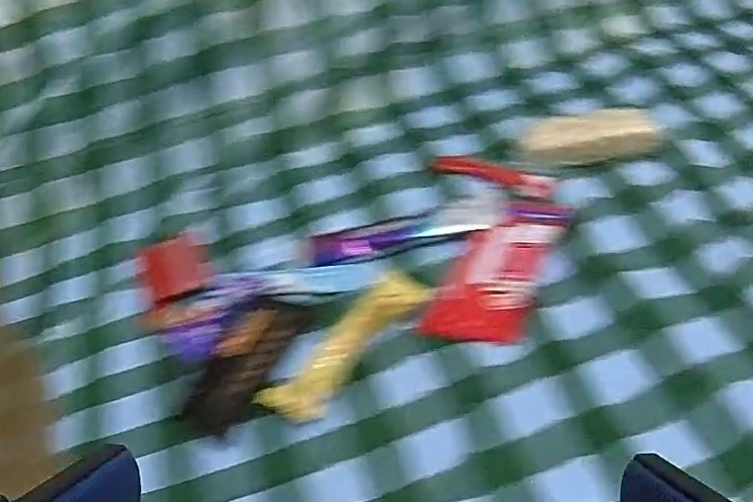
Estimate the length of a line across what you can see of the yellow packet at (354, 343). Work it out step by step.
True span ≈ 12.1 cm
Edges: (281, 413), (418, 282)
Span in the image = √((418 - 281)² + (413 - 282)²) = 190 px
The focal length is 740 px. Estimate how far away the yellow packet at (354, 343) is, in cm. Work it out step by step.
Distance = focal length · true span / span in the image = 740 · 12.1 / 190 = 47.1 cm
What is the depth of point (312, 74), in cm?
66.2
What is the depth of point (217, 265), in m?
0.56
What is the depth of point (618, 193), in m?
0.52
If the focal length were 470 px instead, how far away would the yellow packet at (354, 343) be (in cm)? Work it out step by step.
Distance = focal length · true span / span in the image = 470 · 12.1 / 190 = 29.9 cm
